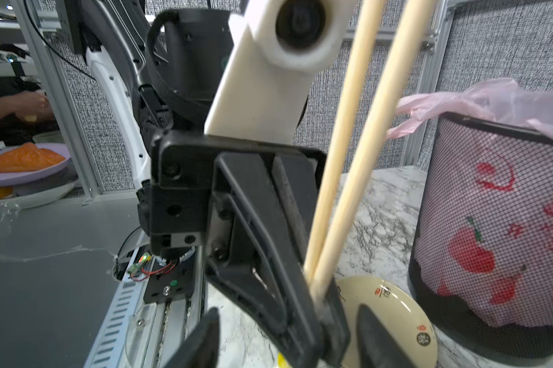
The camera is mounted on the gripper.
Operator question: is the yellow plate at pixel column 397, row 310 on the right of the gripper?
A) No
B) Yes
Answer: B) Yes
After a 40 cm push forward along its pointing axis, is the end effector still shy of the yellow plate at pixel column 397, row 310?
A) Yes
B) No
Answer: B) No
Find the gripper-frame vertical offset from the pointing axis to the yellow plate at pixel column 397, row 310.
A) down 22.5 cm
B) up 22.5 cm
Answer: A) down 22.5 cm
